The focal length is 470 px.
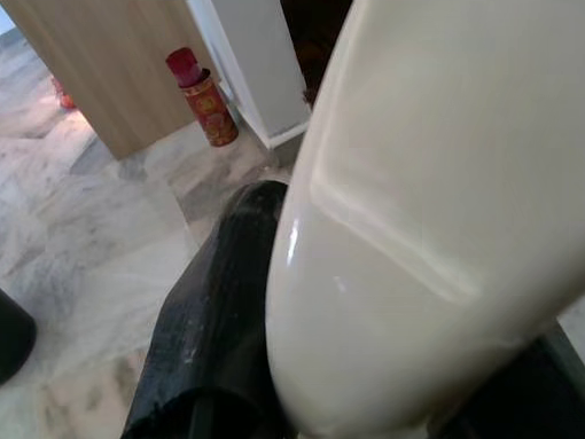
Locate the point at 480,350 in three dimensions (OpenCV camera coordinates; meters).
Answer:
(0.024, 0.017, 0.061)

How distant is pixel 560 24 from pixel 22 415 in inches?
47.39

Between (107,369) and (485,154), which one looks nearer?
(485,154)

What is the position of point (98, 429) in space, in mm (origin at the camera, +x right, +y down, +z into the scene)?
(-383, 412, 921)

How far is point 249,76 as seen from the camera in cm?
102.5

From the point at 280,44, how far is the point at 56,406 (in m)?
0.910

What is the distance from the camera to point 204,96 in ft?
4.111

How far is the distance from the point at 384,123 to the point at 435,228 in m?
0.015

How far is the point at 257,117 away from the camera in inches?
44.72

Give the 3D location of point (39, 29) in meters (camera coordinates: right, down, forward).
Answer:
(-0.665, -0.500, 1.173)

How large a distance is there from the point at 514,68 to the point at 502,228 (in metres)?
0.018

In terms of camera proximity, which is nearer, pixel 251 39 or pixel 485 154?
pixel 485 154

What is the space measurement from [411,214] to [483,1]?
2.7 centimetres

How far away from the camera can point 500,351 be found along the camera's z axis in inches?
2.46

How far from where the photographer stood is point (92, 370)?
1009mm

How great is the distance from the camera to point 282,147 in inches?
46.49

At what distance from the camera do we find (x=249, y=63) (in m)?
1.005

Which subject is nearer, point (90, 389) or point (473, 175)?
point (473, 175)

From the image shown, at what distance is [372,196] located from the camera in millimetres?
63

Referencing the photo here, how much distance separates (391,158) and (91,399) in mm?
1072

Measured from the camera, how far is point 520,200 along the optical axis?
5.4cm
